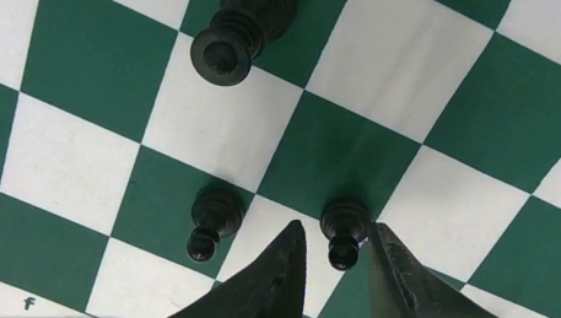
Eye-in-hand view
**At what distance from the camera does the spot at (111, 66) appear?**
Maybe 15.4 cm.

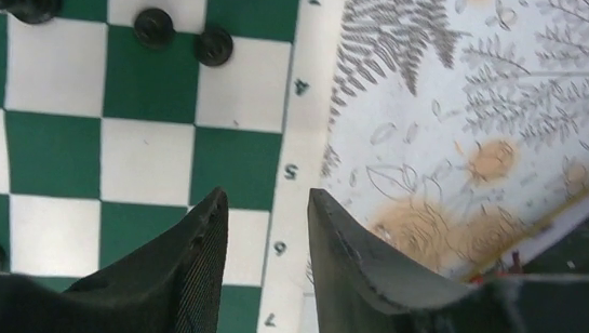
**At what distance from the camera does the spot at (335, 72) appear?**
Maybe 19.7 cm.

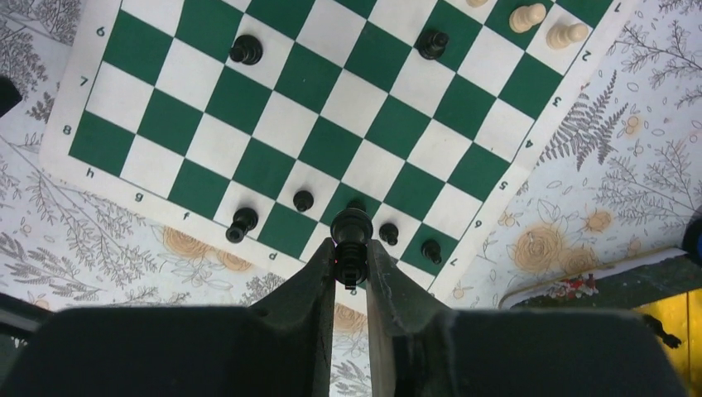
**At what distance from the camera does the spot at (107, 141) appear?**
Maybe 25.8 cm.

